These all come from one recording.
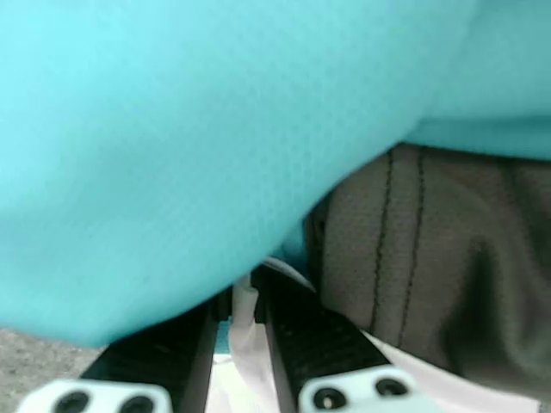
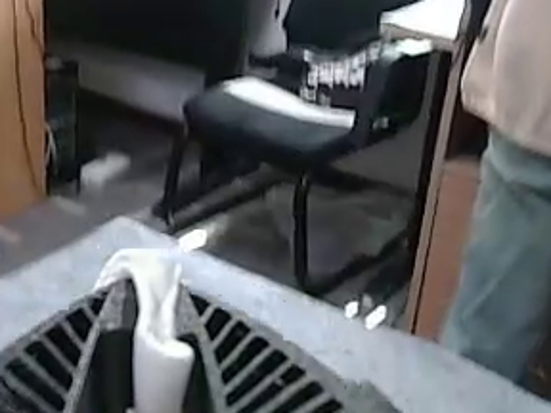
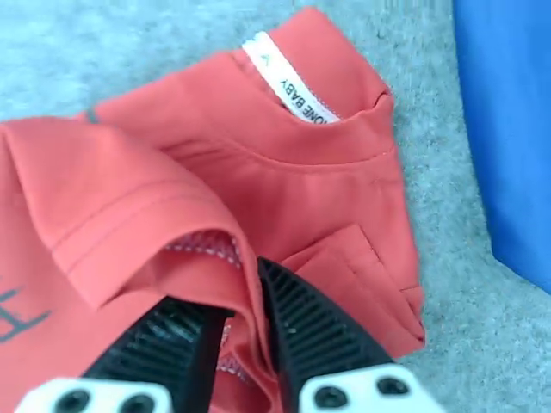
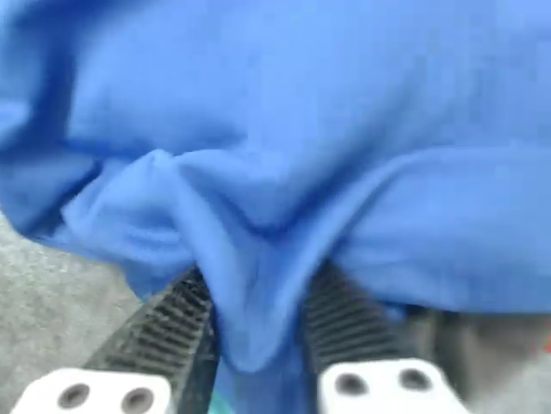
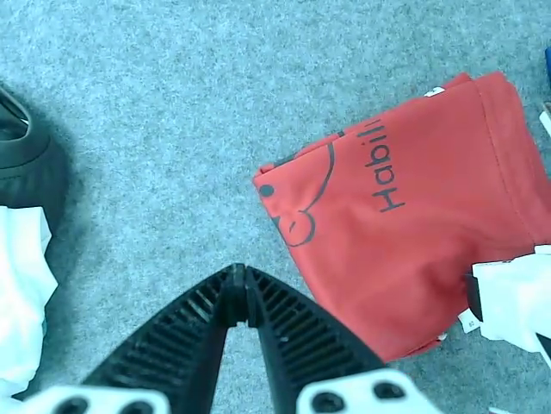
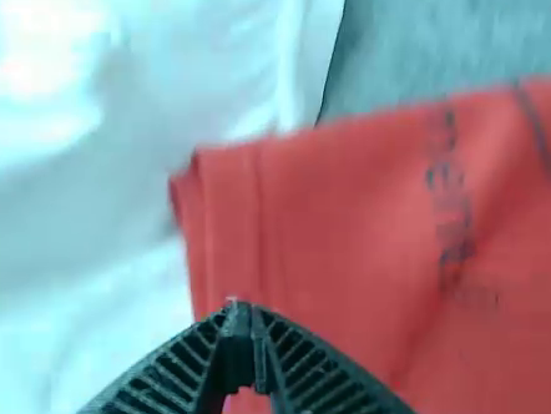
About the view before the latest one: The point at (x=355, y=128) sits 27 centimeters from the camera.
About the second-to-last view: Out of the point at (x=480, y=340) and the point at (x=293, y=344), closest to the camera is the point at (x=293, y=344).
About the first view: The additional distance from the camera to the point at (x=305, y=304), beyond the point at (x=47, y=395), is 3 centimeters.
